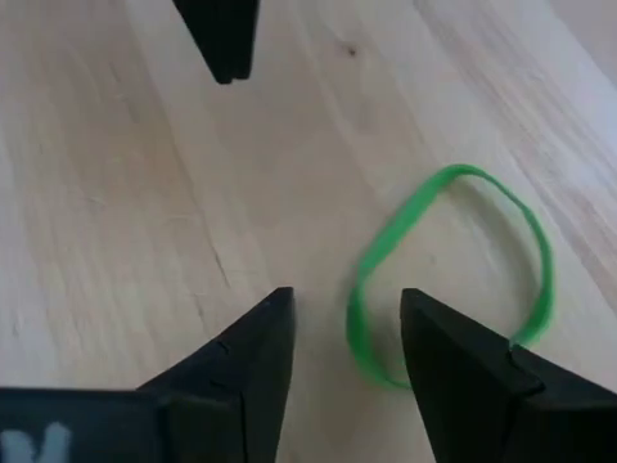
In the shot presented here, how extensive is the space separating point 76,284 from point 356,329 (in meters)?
0.075

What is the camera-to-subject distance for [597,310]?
0.113 m

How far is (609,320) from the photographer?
0.112m

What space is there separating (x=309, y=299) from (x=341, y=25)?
0.093 metres

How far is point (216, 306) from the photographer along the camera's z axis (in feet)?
0.353

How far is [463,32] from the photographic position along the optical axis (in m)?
0.143

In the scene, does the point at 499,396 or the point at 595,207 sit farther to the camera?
the point at 595,207

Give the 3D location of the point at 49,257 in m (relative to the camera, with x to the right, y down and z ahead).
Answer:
(-0.070, 0.007, 0.110)

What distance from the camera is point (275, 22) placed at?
0.140 meters

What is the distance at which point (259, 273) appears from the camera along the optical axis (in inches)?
4.37

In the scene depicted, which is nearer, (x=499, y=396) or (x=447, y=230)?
(x=499, y=396)

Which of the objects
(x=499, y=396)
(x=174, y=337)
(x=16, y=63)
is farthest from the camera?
(x=16, y=63)

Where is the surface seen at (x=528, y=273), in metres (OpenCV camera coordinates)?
(0.060, 0.011, 0.115)

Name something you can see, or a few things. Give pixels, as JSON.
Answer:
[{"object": "green rubber band", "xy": [455, 263]}]

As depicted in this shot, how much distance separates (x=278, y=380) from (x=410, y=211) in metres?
0.062

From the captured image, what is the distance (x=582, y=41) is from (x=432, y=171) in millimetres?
77

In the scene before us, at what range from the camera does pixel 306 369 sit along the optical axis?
0.103m

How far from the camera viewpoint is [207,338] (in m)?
0.105
